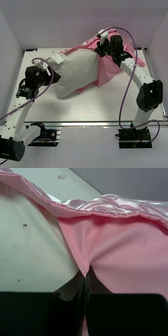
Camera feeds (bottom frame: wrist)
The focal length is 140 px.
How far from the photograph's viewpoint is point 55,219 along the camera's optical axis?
0.192m

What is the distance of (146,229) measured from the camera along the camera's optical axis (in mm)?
208

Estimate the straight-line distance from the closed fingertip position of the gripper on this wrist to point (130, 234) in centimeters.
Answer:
9.3

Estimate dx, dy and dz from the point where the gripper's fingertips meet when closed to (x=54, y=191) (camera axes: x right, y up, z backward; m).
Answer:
(-0.112, 0.239, -0.360)

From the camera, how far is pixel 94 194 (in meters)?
0.509

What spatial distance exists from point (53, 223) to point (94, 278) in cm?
11.8

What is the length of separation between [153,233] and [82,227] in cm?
11.5

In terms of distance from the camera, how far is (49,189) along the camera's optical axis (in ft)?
1.680

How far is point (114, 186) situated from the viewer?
0.439 metres

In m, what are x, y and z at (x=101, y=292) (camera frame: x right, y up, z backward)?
(0.010, -0.024, -0.080)

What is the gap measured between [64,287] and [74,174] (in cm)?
56.0

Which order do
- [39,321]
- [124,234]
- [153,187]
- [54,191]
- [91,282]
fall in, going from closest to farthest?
[39,321] < [91,282] < [124,234] < [153,187] < [54,191]

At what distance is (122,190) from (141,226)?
0.883 feet

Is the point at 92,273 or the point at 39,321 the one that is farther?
the point at 92,273

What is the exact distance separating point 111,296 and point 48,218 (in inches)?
7.11

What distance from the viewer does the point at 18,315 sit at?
3.1cm

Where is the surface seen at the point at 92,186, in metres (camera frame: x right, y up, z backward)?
(0.033, 0.248, -0.520)

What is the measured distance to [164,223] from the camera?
21.5 centimetres

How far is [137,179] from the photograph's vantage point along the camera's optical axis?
1.196 feet

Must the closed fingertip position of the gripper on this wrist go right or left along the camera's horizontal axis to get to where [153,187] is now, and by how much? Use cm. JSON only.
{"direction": "right", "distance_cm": 17.7}

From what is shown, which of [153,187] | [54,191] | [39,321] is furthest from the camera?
[54,191]

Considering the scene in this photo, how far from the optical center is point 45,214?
7.72 inches

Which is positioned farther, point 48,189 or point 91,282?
point 48,189

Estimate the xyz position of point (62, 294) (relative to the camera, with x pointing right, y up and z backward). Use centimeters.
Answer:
(-1.2, -2.3, -7.5)

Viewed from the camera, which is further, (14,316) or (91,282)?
(91,282)

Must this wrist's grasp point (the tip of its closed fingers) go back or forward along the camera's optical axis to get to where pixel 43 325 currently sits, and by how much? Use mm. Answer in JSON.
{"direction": "back", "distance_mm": 118}

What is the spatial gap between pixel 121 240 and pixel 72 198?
1.202 ft
